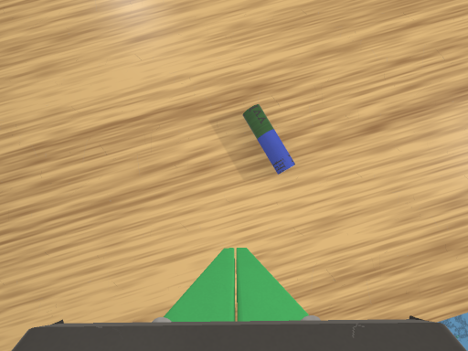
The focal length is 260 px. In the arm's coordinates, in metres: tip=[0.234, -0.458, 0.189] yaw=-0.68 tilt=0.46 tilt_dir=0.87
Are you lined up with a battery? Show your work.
Battery: pixel (268, 139)
Spot straight below the gripper: (233, 225)
Error right in the picture ≈ 0.032 m
Error up in the picture ≈ 0.077 m
Picture right, in the arm's axes = (cos(yaw), sin(yaw)) = (cos(-0.68), sin(-0.68)) = (0.778, -0.629)
Picture up, in the arm's axes = (-sin(yaw), cos(yaw)) = (0.629, 0.778)
Move = error right * picture right + error up * picture up = 0.032 * (0.778, -0.629) + 0.077 * (0.629, 0.778) = (0.073, 0.040) m
Target = tip + move = (0.234, -0.458) + (0.073, 0.040) = (0.307, -0.418) m
Distance to move = sqrt(0.073^2 + 0.040^2) = 0.083 m
Lined up (within 0.02 m)? 0.083 >= 0.02, so no
